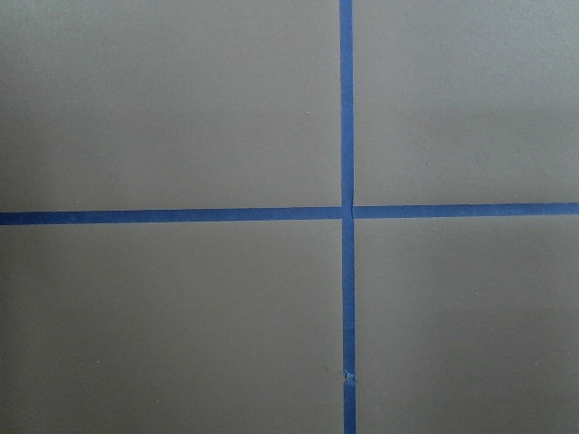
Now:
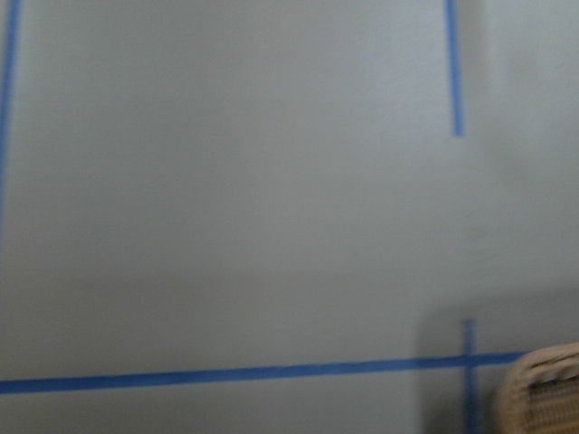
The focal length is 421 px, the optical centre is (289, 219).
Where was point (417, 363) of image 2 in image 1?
out of view
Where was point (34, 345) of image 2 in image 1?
[377, 178]
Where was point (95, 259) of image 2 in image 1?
[431, 93]
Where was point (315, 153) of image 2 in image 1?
out of view
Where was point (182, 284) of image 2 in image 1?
[516, 121]
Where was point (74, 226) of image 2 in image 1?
[410, 59]
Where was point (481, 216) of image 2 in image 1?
out of view
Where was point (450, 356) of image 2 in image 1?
out of view
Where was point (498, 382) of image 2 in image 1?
out of view
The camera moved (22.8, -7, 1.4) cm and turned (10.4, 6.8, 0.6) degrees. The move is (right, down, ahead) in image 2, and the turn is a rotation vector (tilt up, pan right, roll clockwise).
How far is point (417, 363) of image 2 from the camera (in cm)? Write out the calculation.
Match in image 1: out of view, so can't triangulate
Depth ≈ 36.3 cm
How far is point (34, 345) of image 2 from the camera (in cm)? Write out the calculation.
Match in image 1: (377, 178)
Lens distortion: small
Without the rotation = (377, 178) rotated by (-10.4, -6.8, -0.6) degrees = (326, 254)
Disparity in x = 326 - 34 = 292 px
Pixels from centre = 326 - 289 = 37 px
Depth = (focal length * move right - pixels from centre * move ahead) / disparity = (421 * 22.8 - 37 * 1.4) / 292 = (9598.8 - 51.8) / 292 = 9547 / 292 = 32.7 cm
